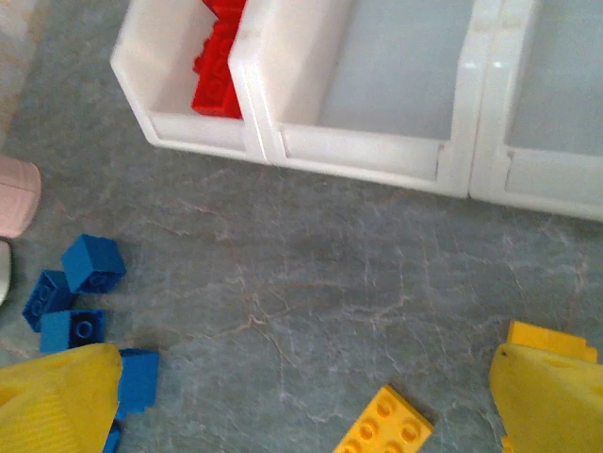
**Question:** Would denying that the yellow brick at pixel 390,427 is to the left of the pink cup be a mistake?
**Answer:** no

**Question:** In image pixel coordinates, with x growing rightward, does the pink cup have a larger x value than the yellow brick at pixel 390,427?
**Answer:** no

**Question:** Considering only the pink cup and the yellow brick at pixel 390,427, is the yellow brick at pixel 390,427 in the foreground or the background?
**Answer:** the foreground

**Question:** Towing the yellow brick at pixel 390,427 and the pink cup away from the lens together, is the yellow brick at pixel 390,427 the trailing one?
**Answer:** yes

